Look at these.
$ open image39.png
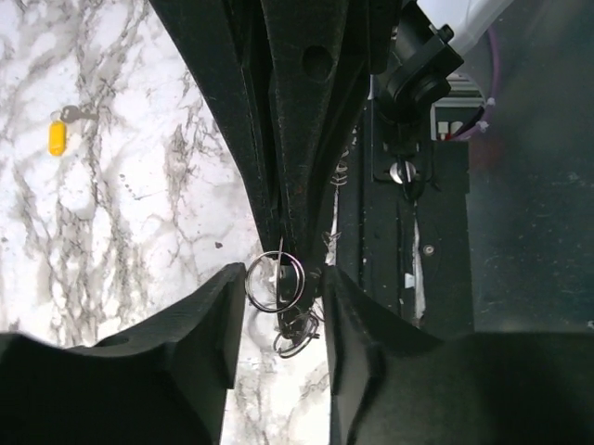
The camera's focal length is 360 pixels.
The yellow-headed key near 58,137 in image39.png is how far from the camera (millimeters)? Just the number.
478
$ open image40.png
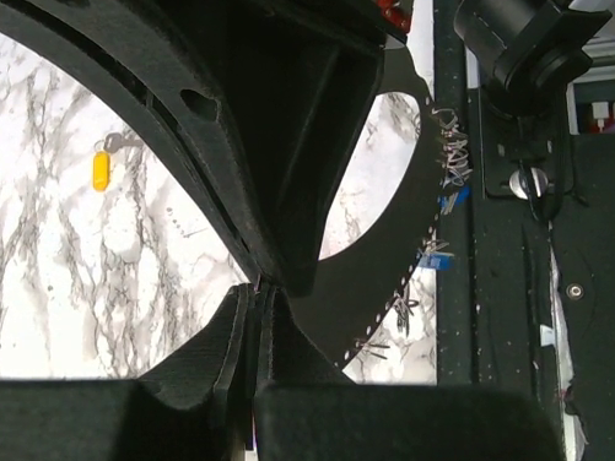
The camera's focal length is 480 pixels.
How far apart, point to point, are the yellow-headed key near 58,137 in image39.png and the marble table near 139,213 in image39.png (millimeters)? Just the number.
162
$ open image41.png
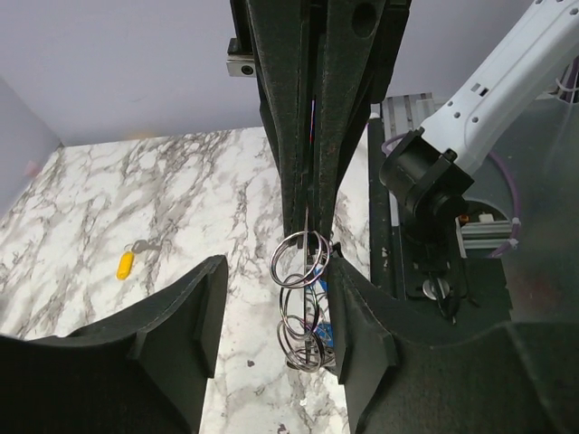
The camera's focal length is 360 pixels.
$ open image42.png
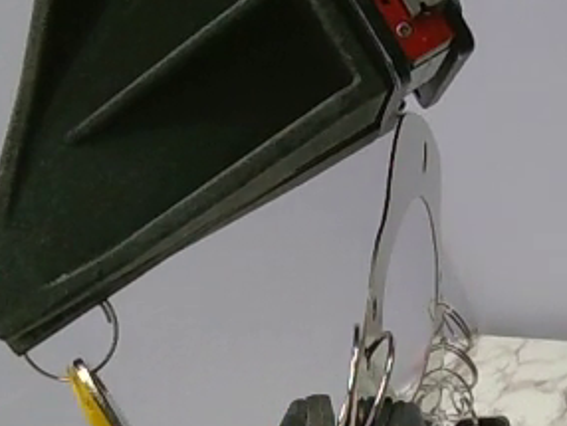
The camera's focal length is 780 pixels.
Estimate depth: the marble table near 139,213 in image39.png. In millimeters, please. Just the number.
451
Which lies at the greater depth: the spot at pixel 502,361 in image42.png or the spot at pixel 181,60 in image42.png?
spot at pixel 502,361 in image42.png
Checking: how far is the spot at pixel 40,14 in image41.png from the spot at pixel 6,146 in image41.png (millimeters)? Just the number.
276
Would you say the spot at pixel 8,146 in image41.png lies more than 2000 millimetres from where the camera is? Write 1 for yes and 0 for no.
0
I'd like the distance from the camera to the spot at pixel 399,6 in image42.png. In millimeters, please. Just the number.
121
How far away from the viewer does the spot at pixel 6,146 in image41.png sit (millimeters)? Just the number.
714
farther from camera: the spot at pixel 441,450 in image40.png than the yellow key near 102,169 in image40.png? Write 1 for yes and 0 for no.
0
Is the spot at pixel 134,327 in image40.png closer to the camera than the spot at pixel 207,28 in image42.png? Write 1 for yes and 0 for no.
0
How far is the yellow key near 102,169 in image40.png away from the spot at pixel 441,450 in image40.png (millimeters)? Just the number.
583
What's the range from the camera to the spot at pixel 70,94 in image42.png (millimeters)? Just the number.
145
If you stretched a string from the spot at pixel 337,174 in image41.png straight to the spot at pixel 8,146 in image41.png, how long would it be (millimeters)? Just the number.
846
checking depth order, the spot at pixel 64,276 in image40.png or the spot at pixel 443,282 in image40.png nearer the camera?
spot at pixel 443,282 in image40.png
